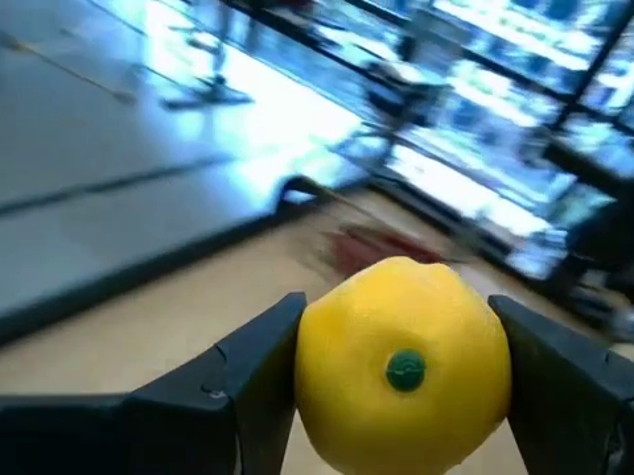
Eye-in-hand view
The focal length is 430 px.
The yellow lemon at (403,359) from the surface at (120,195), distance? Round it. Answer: Approx. 7 ft.
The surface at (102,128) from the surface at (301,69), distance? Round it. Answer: Approx. 5 ft.
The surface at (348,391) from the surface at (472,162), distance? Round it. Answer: Approx. 10 ft.
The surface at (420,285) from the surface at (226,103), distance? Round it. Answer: Approx. 11 ft.
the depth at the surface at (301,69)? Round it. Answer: Approx. 11 ft.
